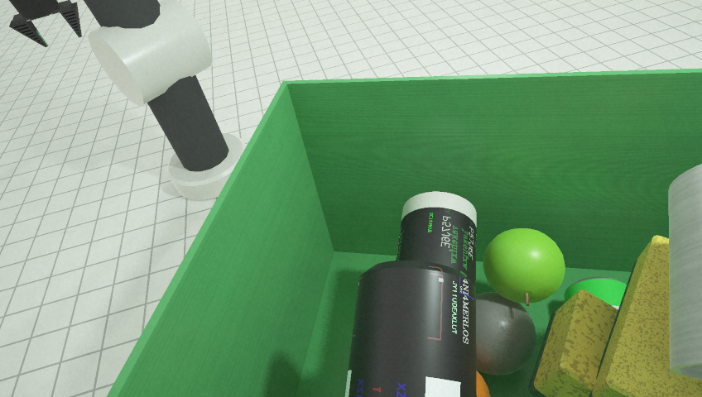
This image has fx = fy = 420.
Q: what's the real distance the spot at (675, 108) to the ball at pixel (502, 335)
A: Approximately 199 mm
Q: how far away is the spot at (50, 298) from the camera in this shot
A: Approximately 492 mm
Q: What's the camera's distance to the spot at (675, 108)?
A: Approximately 281 mm
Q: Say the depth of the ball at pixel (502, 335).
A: Approximately 320 mm
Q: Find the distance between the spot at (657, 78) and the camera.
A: Approximately 269 mm
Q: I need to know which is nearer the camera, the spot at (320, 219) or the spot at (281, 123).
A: The spot at (281, 123)
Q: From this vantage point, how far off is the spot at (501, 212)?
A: Approximately 383 mm
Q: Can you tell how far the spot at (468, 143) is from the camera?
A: Approximately 334 mm
